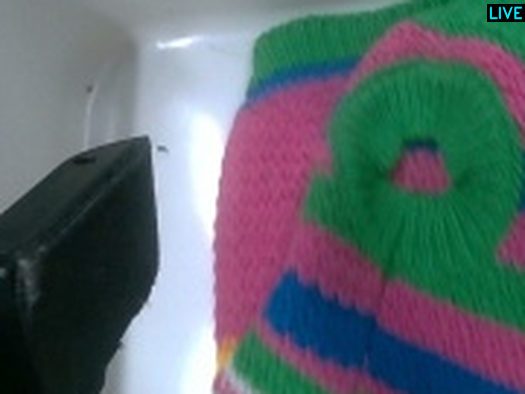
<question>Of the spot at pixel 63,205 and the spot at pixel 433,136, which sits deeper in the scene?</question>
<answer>the spot at pixel 433,136</answer>
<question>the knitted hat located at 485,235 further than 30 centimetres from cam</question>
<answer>no</answer>
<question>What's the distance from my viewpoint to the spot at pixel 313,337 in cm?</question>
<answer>16.0 centimetres</answer>
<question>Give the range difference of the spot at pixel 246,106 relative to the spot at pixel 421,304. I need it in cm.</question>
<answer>4.3 centimetres</answer>
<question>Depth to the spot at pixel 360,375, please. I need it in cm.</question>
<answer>16.1 centimetres</answer>
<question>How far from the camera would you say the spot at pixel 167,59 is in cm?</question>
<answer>22.8 centimetres</answer>
